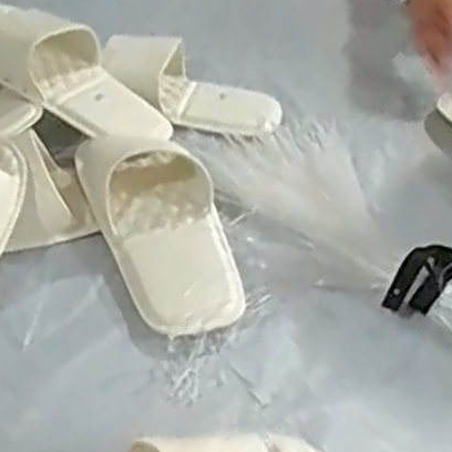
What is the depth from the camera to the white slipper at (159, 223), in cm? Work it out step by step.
Edge pixels: (127, 136), (207, 332)
True size across the view ≈ 16.4 cm
Apparent size = √((207 - 127)² + (332 - 136)²) = 212 px
Focal length ≈ 830 px
Distance = focal length × true size / apparent size = 830 × 16.4 / 212 = 64.2 cm
